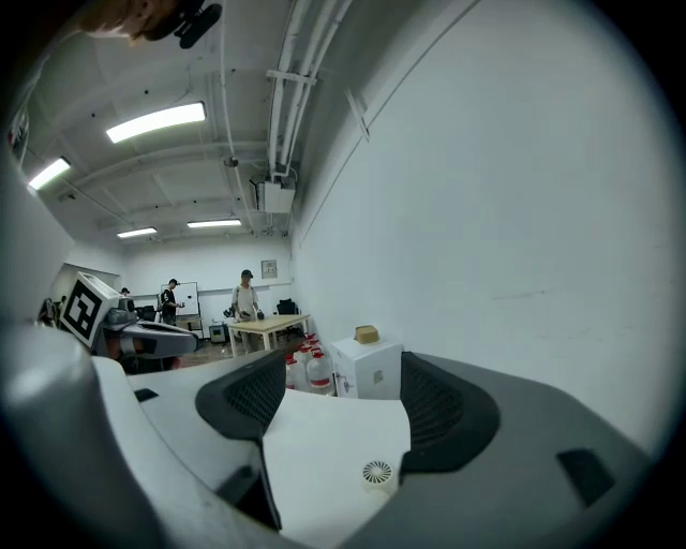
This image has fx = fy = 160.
distant one of the point at x=312, y=149, the point at x=283, y=303: The point at x=283, y=303
dist the point at x=220, y=233 to the point at x=226, y=325: 2.75 m
the point at x=226, y=325 z-depth: 3.96 m
